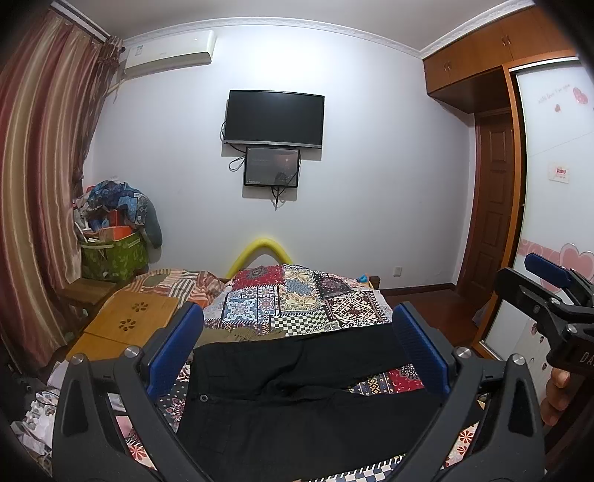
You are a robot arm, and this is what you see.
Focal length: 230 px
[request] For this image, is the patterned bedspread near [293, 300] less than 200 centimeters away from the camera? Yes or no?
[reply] Yes
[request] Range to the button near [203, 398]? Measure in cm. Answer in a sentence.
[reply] The camera sees the button near [203, 398] at a depth of 34.6 centimeters.
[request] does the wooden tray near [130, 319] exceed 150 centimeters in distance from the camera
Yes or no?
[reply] No
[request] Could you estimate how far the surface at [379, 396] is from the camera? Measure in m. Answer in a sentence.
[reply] Measured from the camera, the surface at [379, 396] is 0.387 meters away.
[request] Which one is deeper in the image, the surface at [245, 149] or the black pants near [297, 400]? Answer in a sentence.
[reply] As for the black pants near [297, 400] and the surface at [245, 149], the farther away is the surface at [245, 149].
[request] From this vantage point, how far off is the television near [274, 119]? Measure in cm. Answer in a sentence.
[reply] The distance from the camera to the television near [274, 119] is 150.8 centimeters.
